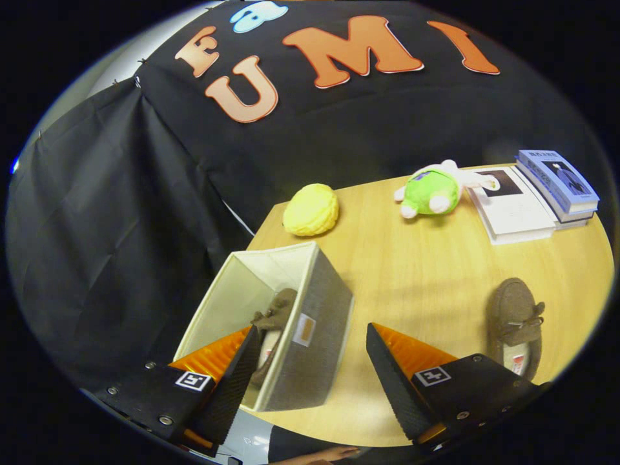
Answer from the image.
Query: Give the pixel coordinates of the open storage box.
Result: (316, 323)
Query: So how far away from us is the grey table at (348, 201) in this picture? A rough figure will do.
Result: no grey table visible
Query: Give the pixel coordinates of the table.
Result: (422, 271)
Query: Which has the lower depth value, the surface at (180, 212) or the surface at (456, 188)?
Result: the surface at (456, 188)
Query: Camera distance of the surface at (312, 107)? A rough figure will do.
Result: 23 inches
